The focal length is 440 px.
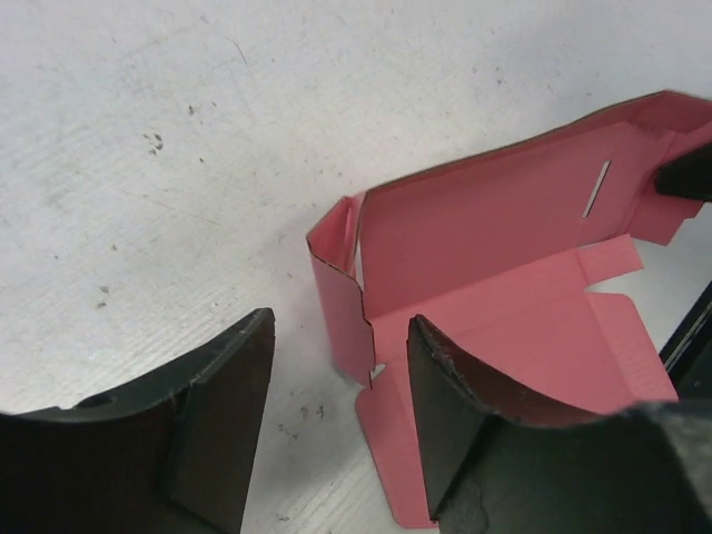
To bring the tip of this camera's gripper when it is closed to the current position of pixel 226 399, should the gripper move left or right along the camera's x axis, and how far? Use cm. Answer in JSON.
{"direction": "left", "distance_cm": 2.3}

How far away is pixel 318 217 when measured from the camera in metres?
0.225

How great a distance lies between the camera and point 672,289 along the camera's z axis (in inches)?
10.75

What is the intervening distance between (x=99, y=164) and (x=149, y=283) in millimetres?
63

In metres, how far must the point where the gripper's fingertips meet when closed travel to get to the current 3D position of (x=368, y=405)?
0.073

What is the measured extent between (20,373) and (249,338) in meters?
0.125

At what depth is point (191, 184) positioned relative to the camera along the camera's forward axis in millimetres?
212

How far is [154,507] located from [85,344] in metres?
0.142

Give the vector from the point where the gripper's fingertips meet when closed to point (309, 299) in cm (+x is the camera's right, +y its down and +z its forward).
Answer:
(-1.6, -0.4, 6.3)

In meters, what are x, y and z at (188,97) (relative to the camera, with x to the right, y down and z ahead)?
(-0.085, -0.090, 0.223)

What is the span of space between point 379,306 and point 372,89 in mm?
130

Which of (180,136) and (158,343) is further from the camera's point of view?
(180,136)

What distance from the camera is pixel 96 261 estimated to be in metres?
0.192

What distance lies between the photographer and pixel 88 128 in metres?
0.206

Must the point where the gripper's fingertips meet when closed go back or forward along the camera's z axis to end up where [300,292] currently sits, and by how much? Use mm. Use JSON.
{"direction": "forward", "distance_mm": 63}

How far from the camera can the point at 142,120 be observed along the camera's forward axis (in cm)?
21.4

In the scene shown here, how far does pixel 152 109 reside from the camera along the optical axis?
21.7cm

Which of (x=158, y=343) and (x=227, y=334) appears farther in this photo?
(x=158, y=343)

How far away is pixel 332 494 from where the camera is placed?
193 millimetres

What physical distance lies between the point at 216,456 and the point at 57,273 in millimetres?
145

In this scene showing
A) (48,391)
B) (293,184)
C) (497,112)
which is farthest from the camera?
(497,112)

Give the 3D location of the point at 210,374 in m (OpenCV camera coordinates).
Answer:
(-0.029, 0.021, 0.090)

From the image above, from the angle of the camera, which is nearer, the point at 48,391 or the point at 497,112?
the point at 48,391

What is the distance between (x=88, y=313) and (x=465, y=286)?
0.581ft

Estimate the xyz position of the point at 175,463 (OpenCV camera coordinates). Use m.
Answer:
(-0.029, 0.031, 0.069)

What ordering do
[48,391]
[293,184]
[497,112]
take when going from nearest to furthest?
[48,391]
[293,184]
[497,112]

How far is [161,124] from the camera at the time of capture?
8.52 inches
